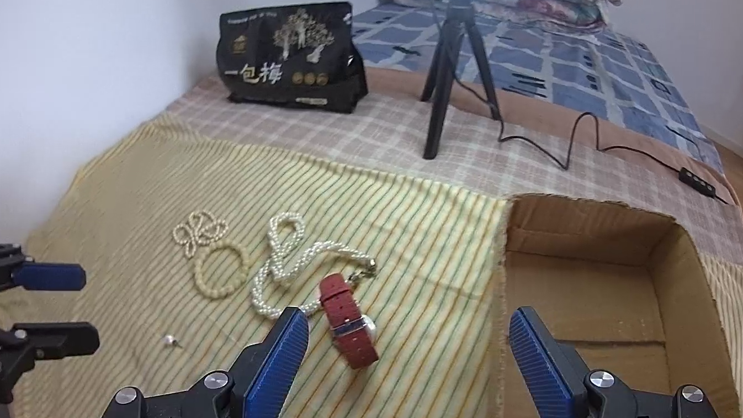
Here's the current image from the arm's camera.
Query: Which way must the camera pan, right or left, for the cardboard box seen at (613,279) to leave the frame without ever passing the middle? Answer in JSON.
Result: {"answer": "left"}
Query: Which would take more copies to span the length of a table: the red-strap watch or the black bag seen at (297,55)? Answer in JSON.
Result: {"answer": "the red-strap watch"}
